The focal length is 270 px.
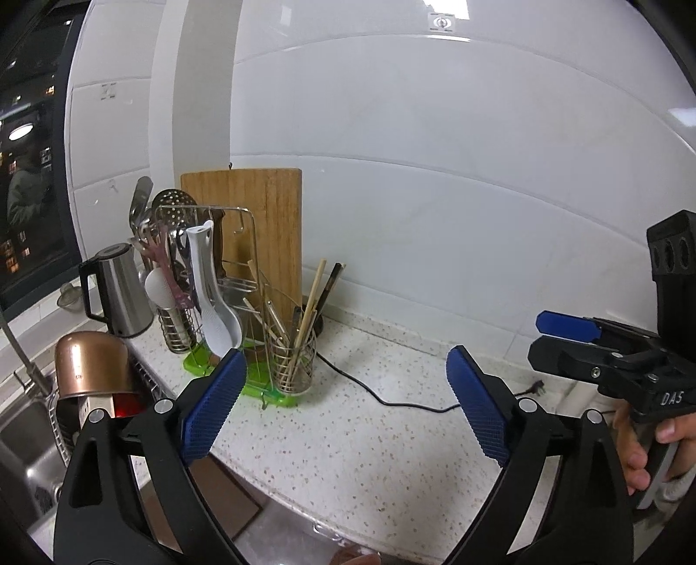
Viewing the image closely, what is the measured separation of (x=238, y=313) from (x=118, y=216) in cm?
61.3

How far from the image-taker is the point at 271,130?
0.592 metres

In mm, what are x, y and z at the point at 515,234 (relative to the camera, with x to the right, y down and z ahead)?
(333, -93, 438)

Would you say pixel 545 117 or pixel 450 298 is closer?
pixel 545 117

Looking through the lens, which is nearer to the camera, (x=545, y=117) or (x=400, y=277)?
(x=545, y=117)

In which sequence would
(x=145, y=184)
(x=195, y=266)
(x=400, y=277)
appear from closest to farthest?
1. (x=195, y=266)
2. (x=145, y=184)
3. (x=400, y=277)

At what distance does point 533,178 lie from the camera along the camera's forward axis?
376mm

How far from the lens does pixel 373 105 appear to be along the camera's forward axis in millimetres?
460

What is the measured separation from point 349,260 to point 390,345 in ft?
0.778

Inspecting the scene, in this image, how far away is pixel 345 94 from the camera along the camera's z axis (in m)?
0.472

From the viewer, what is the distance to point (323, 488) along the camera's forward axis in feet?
1.098

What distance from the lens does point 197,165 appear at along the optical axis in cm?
60.6

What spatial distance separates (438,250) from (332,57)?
49.5 cm

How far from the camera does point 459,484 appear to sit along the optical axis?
333 millimetres

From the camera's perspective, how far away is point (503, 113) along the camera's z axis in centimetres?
35.0

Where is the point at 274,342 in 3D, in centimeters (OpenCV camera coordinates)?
(-10.5, 9.2, 39.3)

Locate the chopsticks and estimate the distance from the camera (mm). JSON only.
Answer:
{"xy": [312, 311], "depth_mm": 369}

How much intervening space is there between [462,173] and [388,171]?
0.151 metres

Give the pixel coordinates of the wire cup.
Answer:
[292,364]
